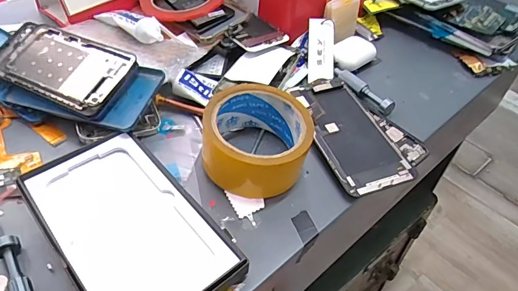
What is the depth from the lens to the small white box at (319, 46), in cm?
47.3
